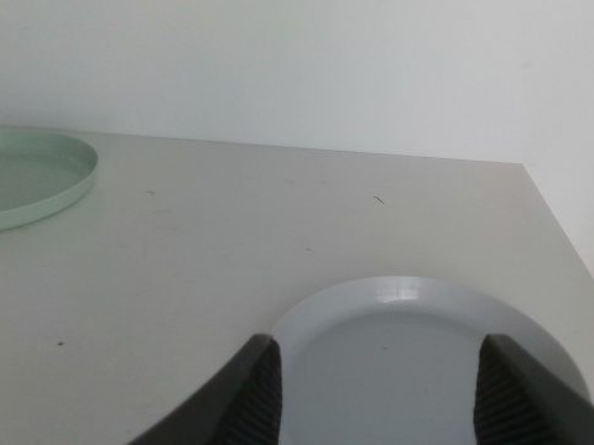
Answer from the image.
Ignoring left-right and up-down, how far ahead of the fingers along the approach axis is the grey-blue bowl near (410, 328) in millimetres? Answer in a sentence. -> The approach depth from the fingertips to the grey-blue bowl near (410, 328) is about 225 millimetres.
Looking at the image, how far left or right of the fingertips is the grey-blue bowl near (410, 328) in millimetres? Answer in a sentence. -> With respect to the gripper tips, the lateral displacement of the grey-blue bowl near (410, 328) is 30 millimetres right.
